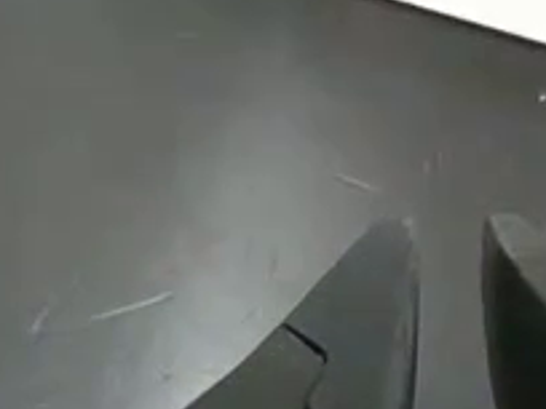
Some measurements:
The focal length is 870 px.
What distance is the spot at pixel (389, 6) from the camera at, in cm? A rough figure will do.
approximately 30 cm
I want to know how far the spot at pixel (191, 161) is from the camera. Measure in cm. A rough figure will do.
approximately 28 cm
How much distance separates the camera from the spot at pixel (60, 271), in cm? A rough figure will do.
approximately 27 cm
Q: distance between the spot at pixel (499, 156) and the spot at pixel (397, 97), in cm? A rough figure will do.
approximately 4 cm
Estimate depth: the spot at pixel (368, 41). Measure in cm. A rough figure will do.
approximately 30 cm
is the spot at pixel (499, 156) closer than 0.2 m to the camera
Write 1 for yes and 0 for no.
0
